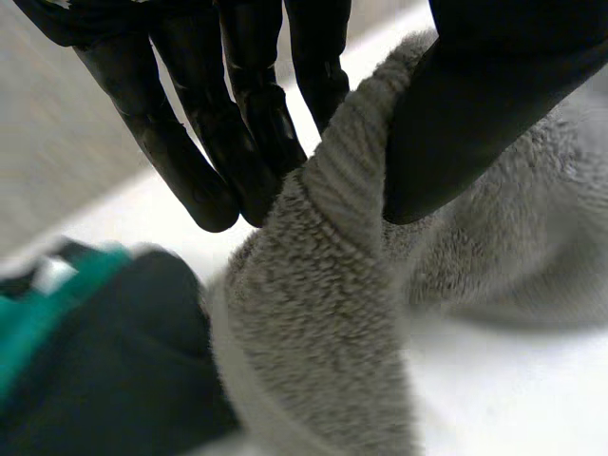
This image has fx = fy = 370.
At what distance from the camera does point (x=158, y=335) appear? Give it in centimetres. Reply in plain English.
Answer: About 24cm from the camera.
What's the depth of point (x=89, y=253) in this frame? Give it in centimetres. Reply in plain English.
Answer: Approximately 37cm.
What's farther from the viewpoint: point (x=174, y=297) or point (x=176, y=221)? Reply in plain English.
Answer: Point (x=176, y=221), by depth.
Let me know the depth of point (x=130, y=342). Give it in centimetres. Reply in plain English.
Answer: Looks like 24cm.
